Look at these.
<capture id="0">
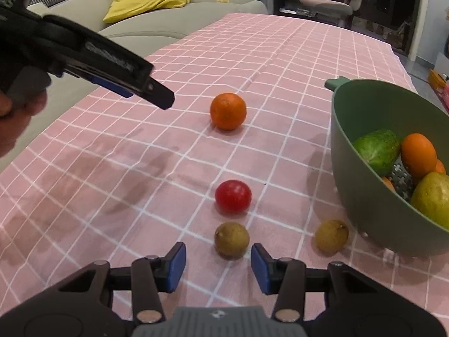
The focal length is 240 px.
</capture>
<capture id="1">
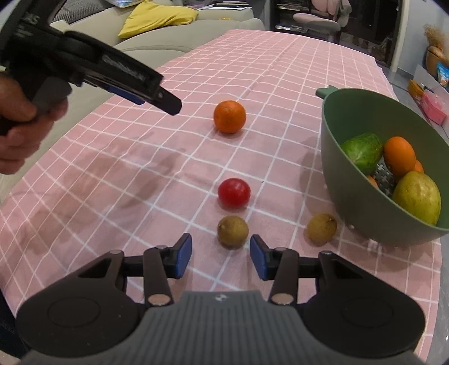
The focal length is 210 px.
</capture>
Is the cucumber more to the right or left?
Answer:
Right
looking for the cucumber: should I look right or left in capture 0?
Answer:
Right
